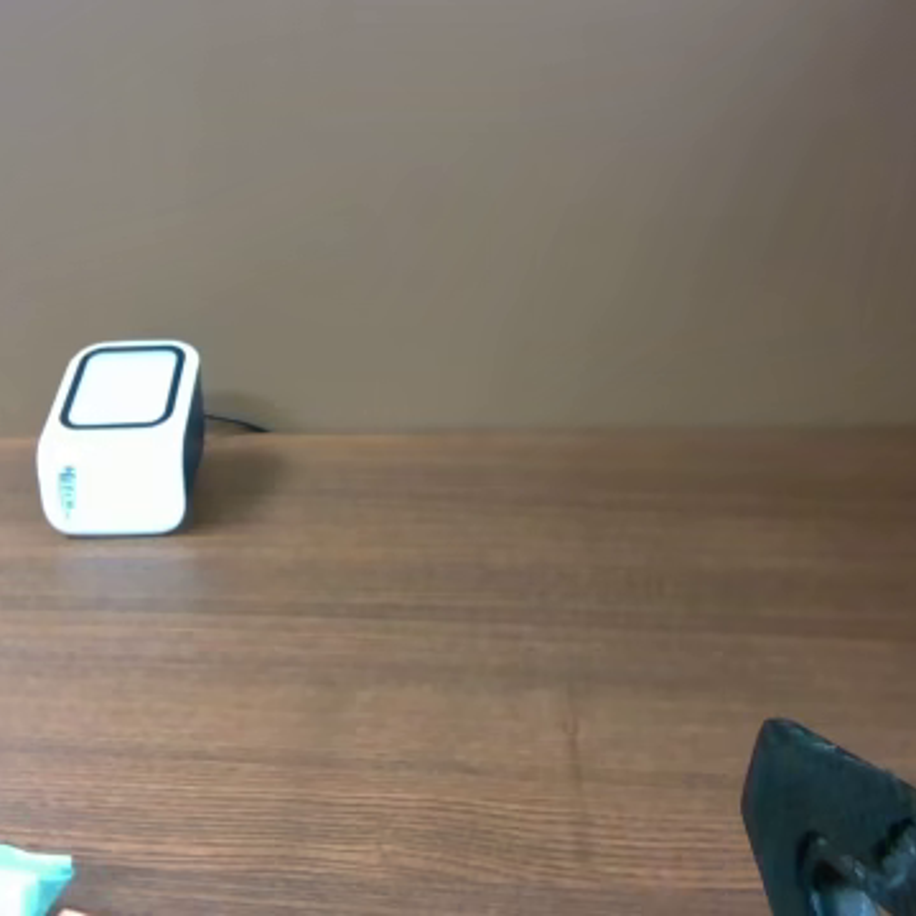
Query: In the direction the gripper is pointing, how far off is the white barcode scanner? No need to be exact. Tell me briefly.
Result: Close to 379 millimeters.
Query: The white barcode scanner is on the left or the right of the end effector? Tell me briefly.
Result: Left!
